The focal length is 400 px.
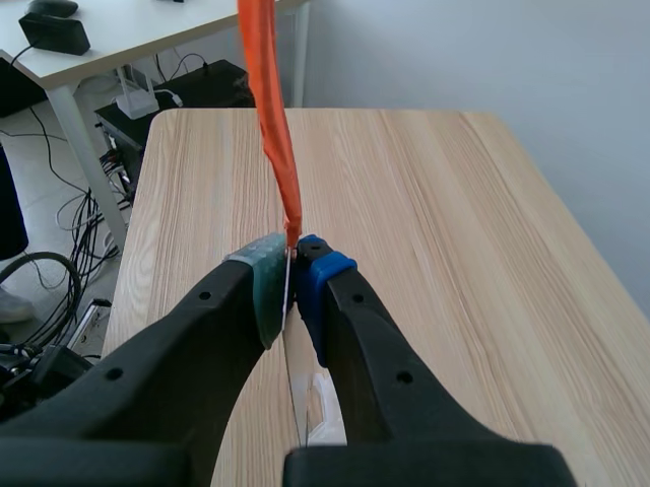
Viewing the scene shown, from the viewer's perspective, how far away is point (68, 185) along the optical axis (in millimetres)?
1690

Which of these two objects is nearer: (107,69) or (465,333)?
(465,333)

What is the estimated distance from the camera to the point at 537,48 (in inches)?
29.36

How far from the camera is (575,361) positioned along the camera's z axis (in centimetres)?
41.9

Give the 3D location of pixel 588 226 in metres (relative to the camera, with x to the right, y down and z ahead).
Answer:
(0.541, -0.031, 0.828)

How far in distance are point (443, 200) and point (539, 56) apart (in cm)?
42.5

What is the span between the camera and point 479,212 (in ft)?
1.818

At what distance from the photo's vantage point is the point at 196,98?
3.877 ft

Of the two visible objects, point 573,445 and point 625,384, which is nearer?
point 573,445

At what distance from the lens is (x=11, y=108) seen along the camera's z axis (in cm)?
191.0

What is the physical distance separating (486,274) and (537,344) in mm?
97

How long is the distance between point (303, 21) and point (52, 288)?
1.233m

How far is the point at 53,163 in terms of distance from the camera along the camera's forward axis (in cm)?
176.3

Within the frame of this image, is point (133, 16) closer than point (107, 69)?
No

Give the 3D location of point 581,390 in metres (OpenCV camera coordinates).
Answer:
(0.255, 0.152, 0.400)

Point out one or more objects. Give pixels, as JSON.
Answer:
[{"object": "orange ribbon", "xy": [269, 112]}]

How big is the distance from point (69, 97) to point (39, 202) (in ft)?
3.557

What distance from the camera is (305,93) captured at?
1366mm
